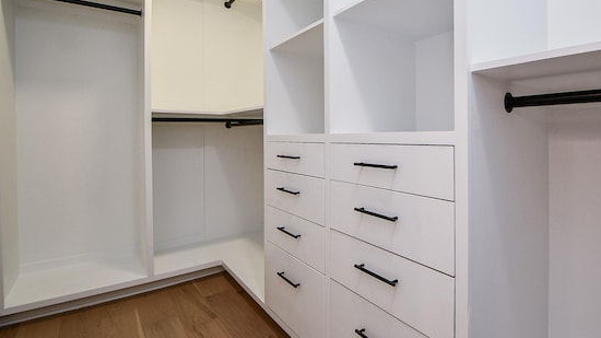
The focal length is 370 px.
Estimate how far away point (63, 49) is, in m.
2.27
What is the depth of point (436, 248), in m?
1.13
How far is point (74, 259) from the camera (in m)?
2.31
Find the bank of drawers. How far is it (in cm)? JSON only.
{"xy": [295, 239], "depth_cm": 170.3}
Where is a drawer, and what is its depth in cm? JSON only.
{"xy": [396, 167], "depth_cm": 121.9}
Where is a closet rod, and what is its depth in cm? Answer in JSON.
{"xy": [72, 0], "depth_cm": 211.0}
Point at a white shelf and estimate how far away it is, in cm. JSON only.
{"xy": [71, 282], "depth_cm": 208.2}
